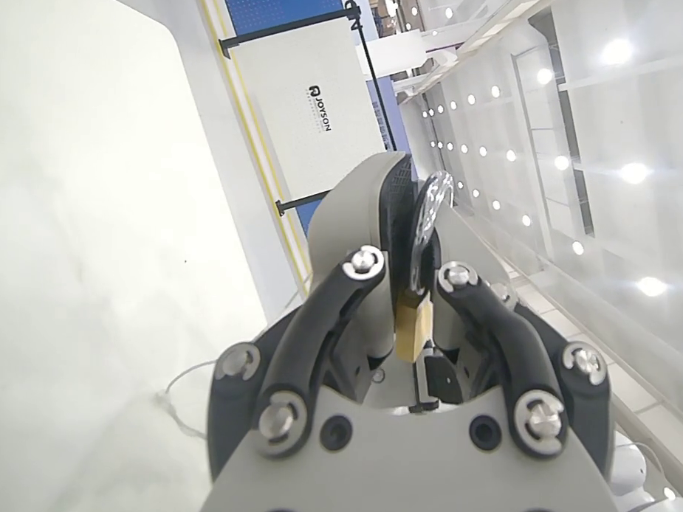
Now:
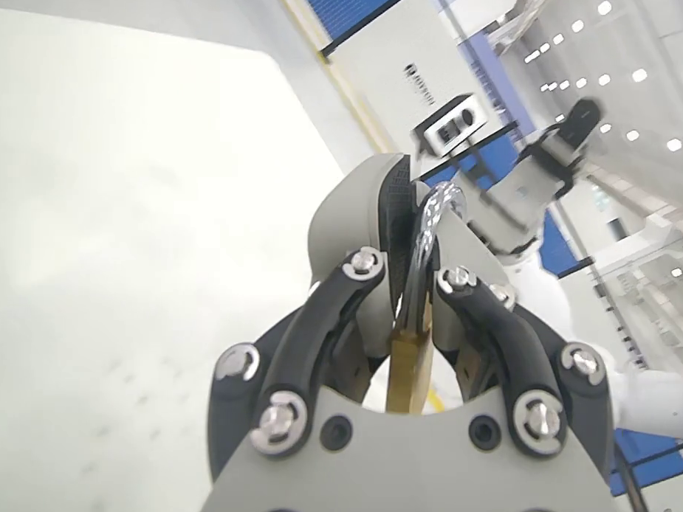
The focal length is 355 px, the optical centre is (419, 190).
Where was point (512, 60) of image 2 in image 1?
[411, 111]
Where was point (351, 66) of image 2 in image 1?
[250, 68]
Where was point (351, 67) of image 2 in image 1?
[249, 68]
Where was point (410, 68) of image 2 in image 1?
[314, 89]
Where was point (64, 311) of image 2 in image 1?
out of view
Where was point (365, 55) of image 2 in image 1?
[269, 62]
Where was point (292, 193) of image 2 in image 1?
[160, 193]
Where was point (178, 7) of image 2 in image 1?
out of view
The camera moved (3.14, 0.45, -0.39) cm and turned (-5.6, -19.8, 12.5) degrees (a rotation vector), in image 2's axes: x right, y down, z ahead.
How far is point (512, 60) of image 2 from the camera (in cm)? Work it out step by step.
Same point in image 1: (411, 111)
Lens distortion: small
Without the rotation = (411, 111) rotated by (5.6, 19.8, -12.5) degrees = (516, 59)
Shift in x = 516 - 512 = 4 px, too small to triangulate
Depth by eye ~ 687.9 cm
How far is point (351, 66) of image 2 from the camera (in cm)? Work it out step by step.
Same point in image 1: (250, 68)
Lens distortion: small
Without the rotation = (250, 68) rotated by (5.6, 19.8, -12.5) degrees = (356, 68)
Shift in x = 356 - 351 = 5 px, too small to triangulate
Depth by eye ~ 319.7 cm
